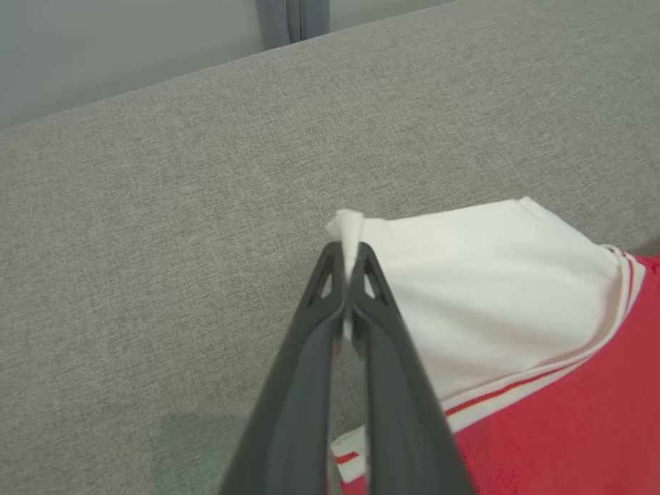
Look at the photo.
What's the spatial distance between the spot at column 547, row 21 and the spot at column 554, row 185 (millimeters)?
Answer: 149
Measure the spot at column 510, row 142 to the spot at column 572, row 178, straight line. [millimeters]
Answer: 42
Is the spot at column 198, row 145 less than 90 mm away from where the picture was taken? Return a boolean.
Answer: False
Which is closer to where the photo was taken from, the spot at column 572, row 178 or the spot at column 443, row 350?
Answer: spot at column 443, row 350
